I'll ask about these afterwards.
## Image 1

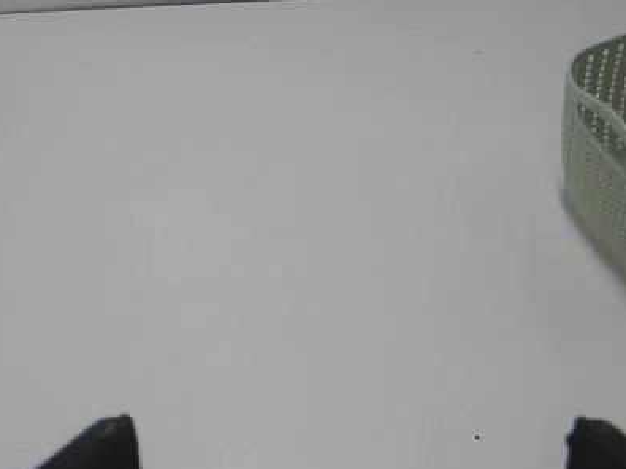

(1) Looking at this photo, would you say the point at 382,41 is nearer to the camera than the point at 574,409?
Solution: no
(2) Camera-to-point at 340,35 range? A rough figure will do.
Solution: 66cm
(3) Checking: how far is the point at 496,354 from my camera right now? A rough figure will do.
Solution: 43cm
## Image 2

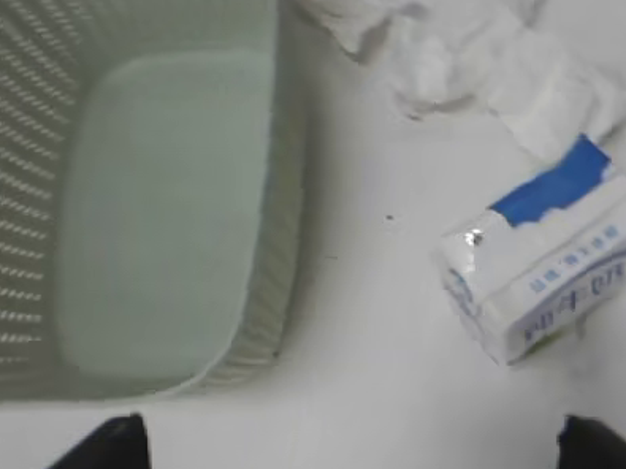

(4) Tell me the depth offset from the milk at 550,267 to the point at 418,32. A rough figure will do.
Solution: 12cm
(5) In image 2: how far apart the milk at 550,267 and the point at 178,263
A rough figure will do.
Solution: 20cm
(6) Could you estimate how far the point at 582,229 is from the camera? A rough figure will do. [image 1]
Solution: 49cm
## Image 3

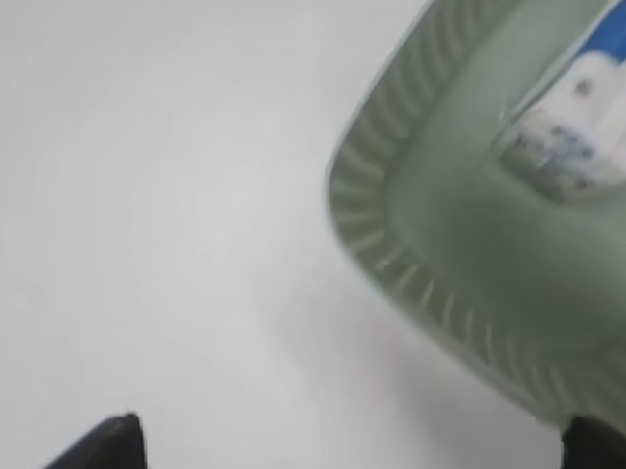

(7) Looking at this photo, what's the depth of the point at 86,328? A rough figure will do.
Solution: 35cm
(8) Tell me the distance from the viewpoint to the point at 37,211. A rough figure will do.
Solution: 36cm
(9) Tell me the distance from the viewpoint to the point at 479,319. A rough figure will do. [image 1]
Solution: 44cm
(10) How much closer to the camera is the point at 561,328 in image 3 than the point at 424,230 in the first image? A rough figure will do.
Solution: 17cm
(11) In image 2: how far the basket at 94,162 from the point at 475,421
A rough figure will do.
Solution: 24cm
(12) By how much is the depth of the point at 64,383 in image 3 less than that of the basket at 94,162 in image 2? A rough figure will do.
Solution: 7cm
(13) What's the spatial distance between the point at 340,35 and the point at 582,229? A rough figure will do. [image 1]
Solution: 28cm
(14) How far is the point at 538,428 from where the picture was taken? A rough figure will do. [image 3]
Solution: 33cm
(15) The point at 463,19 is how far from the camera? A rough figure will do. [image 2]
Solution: 39cm
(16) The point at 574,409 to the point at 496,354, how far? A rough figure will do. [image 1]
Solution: 5cm
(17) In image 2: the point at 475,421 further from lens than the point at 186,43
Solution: no
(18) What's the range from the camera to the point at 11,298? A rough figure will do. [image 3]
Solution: 35cm
